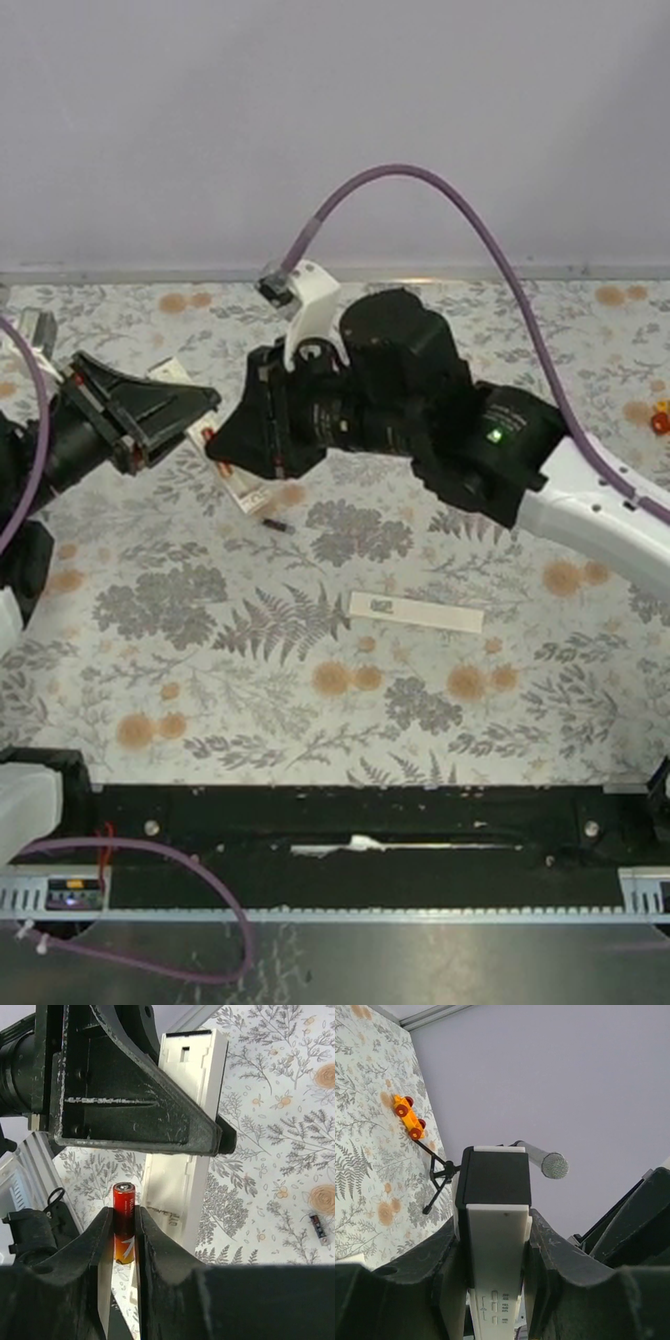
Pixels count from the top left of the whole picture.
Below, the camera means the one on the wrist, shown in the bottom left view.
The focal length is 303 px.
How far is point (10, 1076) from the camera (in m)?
0.200
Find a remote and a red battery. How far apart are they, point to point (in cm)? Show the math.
Remote: pixel (167, 1188), depth ≈ 15.6 cm
Red battery: pixel (122, 1204), depth ≈ 13.9 cm
Difference across the image ≈ 2.3 cm
Depth difference = 15.6 − 13.9 = 1.7 cm
Distance = √(difference across the image² + depth difference²) = √(2.3² + 1.7²) = 2.9 cm
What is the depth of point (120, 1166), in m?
0.562
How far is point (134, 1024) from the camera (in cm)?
18.9
